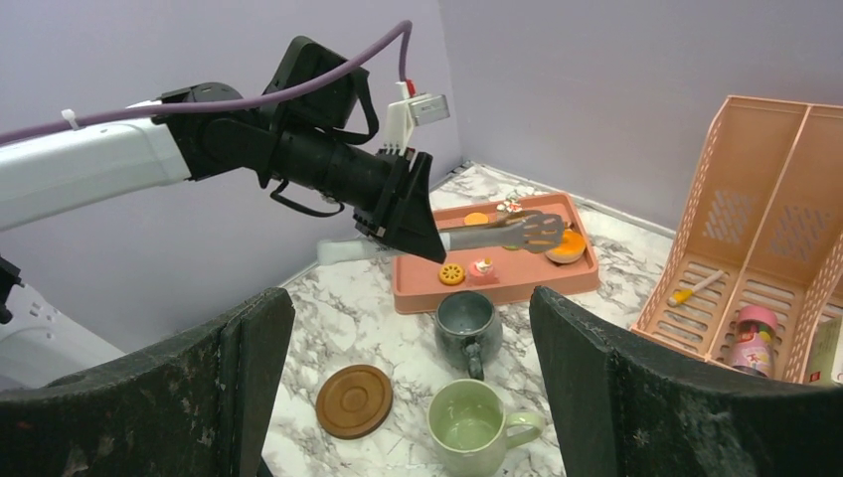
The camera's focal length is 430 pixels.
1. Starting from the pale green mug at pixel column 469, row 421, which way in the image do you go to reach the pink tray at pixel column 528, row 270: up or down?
up
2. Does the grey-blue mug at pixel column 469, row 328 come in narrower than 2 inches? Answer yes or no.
No
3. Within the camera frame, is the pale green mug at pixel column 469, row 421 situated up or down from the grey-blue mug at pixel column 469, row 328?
down
